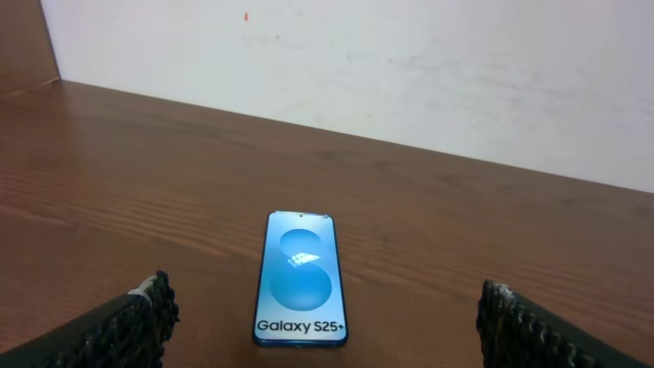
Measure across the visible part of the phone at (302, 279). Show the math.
Physical size ≈ 7.3 cm
Edges: (260, 279), (340, 279)
Apparent size = 340 - 260 = 80 px
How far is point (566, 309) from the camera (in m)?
0.332
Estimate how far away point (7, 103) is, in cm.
51.6
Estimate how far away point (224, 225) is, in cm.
36.0
